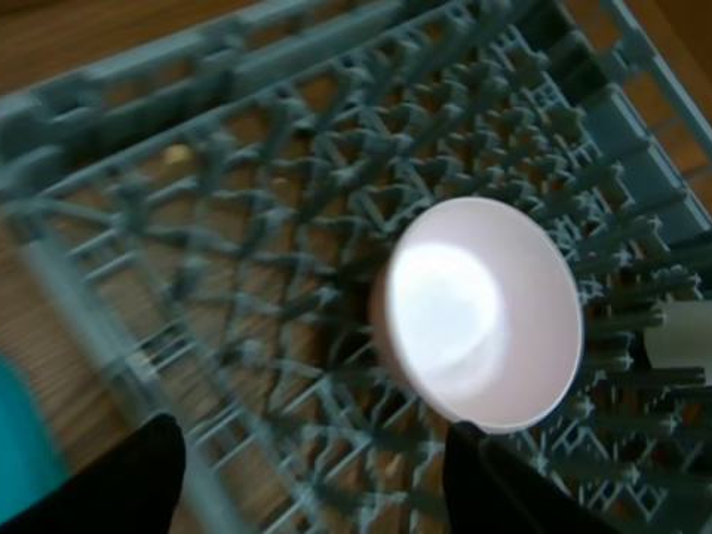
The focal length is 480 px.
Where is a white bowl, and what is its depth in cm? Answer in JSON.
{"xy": [473, 295], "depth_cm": 26.0}
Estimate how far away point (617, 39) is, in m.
0.413
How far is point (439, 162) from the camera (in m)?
0.395
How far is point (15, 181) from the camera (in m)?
0.223
